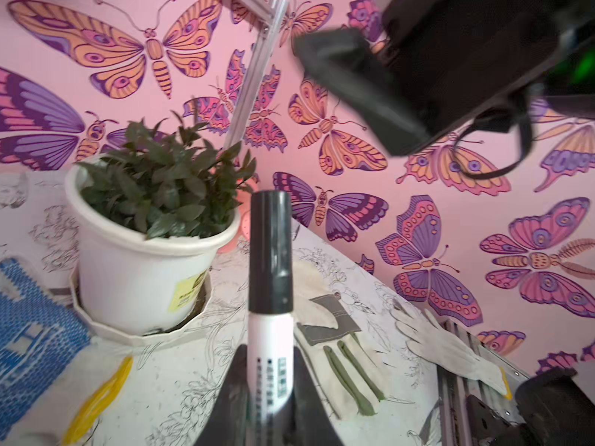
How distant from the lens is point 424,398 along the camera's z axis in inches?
16.04

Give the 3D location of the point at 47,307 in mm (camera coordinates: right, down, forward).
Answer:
(-253, 81, 225)

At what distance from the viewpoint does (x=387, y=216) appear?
0.65 meters

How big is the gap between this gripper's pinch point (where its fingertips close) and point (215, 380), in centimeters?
22.3

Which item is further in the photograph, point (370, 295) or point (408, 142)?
point (370, 295)

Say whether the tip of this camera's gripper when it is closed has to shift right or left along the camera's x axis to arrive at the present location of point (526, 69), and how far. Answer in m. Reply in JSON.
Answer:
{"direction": "right", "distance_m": 0.100}

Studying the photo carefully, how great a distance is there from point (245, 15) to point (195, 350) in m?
0.69

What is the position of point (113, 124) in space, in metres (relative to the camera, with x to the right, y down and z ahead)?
(-0.368, -0.184, 0.454)

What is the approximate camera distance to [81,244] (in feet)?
0.67

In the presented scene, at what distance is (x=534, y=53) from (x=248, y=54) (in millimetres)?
709

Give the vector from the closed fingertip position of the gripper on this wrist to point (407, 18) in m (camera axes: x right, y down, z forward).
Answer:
(0.066, -0.144, 0.036)

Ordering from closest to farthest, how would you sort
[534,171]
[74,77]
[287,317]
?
1. [287,317]
2. [74,77]
3. [534,171]

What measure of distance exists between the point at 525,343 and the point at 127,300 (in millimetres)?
760

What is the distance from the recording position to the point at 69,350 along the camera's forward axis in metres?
0.21

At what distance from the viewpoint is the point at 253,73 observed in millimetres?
687

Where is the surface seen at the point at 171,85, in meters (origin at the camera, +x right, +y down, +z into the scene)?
(-0.281, -0.287, 0.521)

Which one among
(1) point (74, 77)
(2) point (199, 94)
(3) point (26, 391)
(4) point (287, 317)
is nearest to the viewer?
(4) point (287, 317)

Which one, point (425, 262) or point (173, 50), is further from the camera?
point (425, 262)

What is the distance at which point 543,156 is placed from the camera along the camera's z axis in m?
0.52

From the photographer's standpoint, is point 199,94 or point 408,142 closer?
point 408,142

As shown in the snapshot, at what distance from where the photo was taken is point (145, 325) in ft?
0.82

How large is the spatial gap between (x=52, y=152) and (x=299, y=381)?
1.824ft

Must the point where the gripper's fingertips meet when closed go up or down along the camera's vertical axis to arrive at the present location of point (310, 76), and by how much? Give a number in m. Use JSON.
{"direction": "up", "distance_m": 0.098}

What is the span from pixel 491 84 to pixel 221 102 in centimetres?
67.9

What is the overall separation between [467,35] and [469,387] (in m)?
0.54

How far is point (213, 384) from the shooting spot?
0.866ft

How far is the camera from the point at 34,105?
0.34 metres
